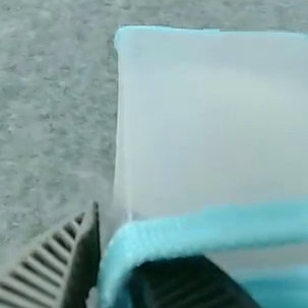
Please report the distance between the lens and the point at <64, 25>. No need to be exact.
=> ~29 centimeters
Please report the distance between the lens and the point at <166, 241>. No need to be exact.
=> ~10 centimeters
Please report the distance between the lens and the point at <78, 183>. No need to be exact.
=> ~23 centimeters
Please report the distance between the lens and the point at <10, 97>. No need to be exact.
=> ~26 centimeters
